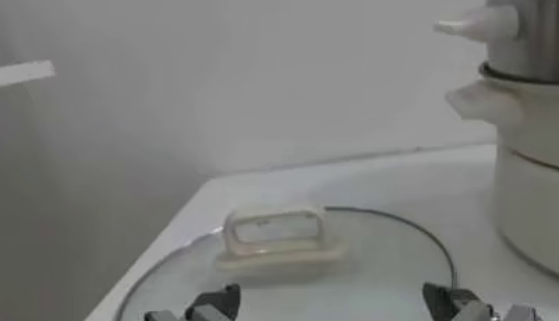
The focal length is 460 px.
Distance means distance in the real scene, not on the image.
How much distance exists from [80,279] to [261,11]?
57.1 cm

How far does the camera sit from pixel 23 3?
69.7cm

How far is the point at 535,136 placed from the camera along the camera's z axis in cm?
30.3

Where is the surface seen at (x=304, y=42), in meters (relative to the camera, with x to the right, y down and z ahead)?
(0.037, -0.166, 0.661)

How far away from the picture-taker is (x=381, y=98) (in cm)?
66.8

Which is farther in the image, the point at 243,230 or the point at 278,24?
the point at 278,24

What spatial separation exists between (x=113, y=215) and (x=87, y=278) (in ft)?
0.48

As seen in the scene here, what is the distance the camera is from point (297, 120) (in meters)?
0.70

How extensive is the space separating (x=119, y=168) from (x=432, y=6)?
534mm

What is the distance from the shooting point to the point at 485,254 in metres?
0.37

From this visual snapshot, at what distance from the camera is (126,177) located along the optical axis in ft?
2.50

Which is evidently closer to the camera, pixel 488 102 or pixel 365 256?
pixel 488 102

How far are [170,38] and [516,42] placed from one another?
0.50 m

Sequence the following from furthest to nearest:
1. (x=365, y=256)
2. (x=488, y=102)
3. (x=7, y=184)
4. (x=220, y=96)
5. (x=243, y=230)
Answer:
(x=7, y=184) > (x=220, y=96) > (x=243, y=230) > (x=365, y=256) > (x=488, y=102)

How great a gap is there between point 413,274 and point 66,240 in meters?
0.67

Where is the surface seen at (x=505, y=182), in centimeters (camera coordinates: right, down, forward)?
(17.9, 1.7, 35.3)

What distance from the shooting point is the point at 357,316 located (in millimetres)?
325

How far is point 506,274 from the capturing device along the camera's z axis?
341 millimetres

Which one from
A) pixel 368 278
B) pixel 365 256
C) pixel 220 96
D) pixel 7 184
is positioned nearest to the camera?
pixel 368 278

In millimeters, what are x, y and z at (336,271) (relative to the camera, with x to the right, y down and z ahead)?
(50, 95, 389)

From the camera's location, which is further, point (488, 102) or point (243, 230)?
point (243, 230)

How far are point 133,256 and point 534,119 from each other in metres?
0.69

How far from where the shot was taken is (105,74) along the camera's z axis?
28.12 inches
